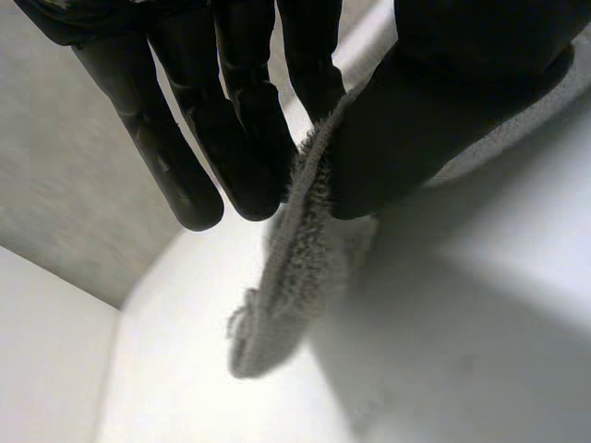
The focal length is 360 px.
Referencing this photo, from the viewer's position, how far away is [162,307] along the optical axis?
0.541 m

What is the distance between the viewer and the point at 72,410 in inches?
17.11

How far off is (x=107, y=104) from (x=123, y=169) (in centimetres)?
10.7

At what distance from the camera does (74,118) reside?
0.581 meters

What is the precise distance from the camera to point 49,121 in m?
0.570

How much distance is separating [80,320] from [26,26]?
1.475ft

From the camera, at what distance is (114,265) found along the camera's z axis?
0.662 metres

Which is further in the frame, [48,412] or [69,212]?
[69,212]

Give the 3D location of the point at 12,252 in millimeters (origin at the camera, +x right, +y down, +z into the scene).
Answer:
(-466, 46, 589)

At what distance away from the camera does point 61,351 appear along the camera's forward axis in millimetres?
489

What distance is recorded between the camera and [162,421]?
0.383 metres

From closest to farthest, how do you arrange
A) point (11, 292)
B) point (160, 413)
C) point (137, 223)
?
point (160, 413) → point (11, 292) → point (137, 223)

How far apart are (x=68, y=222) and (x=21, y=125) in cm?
16.6

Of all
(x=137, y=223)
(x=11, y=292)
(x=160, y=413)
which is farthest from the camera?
(x=137, y=223)

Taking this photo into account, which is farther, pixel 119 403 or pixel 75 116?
pixel 75 116

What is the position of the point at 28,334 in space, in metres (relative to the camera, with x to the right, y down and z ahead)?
(-0.354, 0.145, 0.474)

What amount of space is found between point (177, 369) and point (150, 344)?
0.096m

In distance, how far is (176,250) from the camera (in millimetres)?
644

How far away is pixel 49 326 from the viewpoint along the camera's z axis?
51.0cm

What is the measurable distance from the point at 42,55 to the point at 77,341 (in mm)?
433

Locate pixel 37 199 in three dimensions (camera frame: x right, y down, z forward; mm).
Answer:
(-427, -41, 592)

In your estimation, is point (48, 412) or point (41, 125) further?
point (41, 125)

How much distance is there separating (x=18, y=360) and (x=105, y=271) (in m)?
0.237
